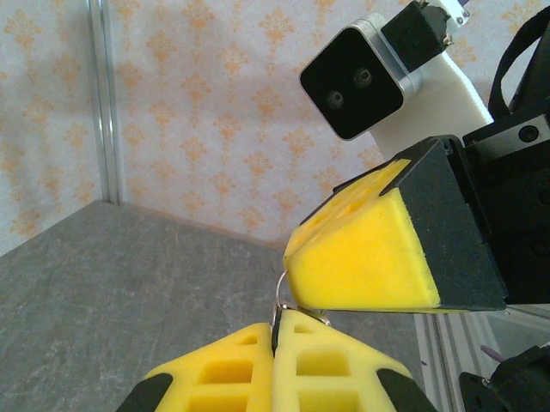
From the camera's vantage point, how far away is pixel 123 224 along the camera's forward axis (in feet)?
2.293

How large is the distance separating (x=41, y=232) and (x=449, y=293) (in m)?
0.733

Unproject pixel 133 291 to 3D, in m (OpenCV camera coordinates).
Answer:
(-0.221, 0.137, 0.543)

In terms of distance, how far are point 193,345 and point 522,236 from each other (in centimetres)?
44.5

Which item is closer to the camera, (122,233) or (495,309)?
(495,309)

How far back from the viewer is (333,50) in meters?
0.146

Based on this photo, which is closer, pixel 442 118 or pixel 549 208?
pixel 549 208

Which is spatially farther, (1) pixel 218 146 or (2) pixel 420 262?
(1) pixel 218 146

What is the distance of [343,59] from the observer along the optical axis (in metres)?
0.146

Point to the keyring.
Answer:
(278, 304)

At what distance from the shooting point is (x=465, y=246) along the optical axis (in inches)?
4.15

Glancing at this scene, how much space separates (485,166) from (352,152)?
0.496 metres

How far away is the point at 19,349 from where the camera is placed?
429mm

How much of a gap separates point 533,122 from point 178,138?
0.658m

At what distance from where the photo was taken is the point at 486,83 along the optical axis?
51.6 cm

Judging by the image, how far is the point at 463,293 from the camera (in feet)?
0.324

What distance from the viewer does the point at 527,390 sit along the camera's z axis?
33.6 centimetres

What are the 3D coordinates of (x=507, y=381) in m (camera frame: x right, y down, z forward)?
(0.247, 0.183, 0.350)
